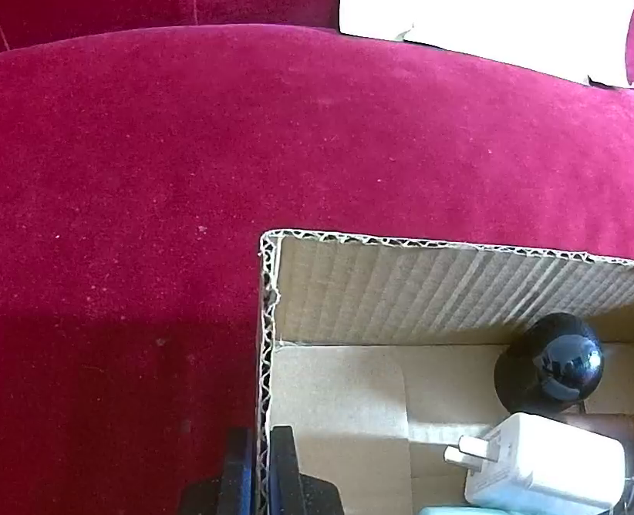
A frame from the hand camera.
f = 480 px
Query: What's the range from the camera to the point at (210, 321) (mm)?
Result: Estimated at 190 mm.
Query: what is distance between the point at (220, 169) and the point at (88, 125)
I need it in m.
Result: About 0.097 m apart.
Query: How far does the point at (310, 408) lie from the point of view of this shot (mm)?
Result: It's 170 mm away.
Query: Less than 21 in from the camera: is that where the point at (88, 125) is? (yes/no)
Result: yes
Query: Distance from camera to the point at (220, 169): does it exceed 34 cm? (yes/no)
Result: no
